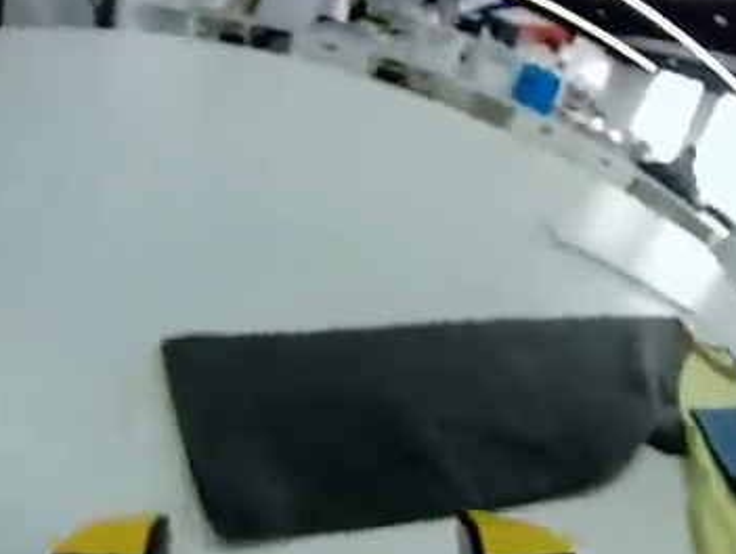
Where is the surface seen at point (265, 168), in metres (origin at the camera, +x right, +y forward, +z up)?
(-0.080, 0.342, 0.087)

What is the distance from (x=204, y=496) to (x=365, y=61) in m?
2.291

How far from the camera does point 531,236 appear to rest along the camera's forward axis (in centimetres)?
42.1

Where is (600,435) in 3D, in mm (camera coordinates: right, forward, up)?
(125, 201, -78)

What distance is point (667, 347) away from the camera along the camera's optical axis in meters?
0.331

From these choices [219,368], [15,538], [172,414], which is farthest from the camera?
[219,368]

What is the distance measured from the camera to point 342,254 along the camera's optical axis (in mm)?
269

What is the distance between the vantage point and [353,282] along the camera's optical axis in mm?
249

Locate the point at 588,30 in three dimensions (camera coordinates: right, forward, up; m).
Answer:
(3.238, 5.134, 3.588)

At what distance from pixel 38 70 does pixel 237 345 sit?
0.622 metres

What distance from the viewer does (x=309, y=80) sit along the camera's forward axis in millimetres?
726

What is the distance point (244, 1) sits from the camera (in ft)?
6.629

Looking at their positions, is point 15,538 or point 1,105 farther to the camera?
point 1,105

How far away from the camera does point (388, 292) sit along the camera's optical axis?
251mm

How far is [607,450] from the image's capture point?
0.641 feet

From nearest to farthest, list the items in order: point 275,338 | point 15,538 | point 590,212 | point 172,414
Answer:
point 15,538
point 172,414
point 275,338
point 590,212

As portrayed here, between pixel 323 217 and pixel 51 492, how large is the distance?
0.783 ft

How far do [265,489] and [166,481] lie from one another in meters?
0.033

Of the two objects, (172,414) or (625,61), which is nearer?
(172,414)

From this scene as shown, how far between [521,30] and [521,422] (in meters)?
6.494

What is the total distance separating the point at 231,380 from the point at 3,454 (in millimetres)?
92

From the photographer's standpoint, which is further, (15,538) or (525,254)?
(525,254)

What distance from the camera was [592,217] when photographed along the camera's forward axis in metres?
0.609
